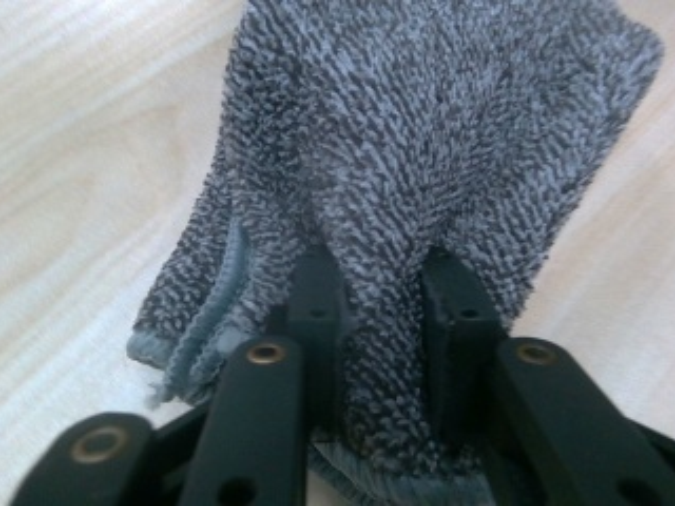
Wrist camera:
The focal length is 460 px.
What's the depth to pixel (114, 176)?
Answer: roughly 0.125 m
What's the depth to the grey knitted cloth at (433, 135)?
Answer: roughly 0.092 m
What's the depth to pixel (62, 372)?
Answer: roughly 0.111 m
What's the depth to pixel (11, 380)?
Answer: roughly 0.109 m
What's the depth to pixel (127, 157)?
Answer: roughly 0.126 m
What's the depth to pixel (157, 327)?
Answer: roughly 0.092 m
